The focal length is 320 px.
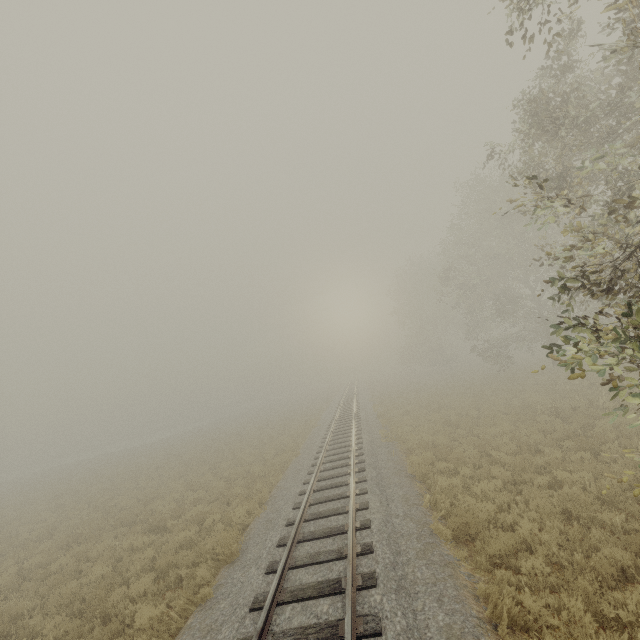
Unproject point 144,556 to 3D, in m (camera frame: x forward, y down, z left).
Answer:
(10.08, 7.45, 5.53)

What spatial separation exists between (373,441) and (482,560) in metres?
10.6

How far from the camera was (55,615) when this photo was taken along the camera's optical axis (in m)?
7.81

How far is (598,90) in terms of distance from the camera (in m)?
9.17

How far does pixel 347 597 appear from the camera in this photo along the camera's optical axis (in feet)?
18.2

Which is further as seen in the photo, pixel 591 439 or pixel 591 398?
pixel 591 398

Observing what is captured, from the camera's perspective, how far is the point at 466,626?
489 centimetres

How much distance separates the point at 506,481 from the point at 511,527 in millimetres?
2259

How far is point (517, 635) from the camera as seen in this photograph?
4.94m

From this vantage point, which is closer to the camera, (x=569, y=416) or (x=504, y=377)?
(x=569, y=416)

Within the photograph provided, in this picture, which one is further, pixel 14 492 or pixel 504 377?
pixel 14 492

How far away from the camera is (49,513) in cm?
1866

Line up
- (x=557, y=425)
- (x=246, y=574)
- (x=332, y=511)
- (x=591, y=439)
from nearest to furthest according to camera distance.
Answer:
1. (x=246, y=574)
2. (x=332, y=511)
3. (x=591, y=439)
4. (x=557, y=425)

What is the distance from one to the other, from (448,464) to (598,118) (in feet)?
36.8

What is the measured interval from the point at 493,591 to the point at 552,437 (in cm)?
866

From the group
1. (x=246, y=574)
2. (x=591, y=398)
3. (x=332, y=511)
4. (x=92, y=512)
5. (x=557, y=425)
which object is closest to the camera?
(x=246, y=574)

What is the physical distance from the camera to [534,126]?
9.25m

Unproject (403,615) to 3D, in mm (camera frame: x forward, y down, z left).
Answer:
(5238, 4837, -1367)

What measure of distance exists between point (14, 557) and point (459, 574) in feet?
55.5

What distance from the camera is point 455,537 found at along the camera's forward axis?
7.52m
